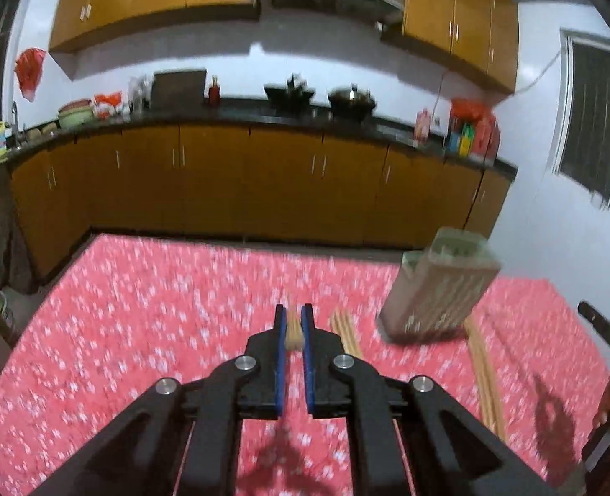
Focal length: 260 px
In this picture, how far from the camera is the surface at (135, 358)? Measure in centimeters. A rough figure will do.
22 centimeters
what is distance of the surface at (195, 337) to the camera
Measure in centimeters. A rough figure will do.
27 centimeters
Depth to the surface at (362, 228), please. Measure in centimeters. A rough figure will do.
160 centimeters
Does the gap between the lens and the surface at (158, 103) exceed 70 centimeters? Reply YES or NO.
YES
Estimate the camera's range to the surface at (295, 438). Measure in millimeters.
195 millimeters
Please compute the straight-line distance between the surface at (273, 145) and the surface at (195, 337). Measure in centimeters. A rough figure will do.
117 centimeters
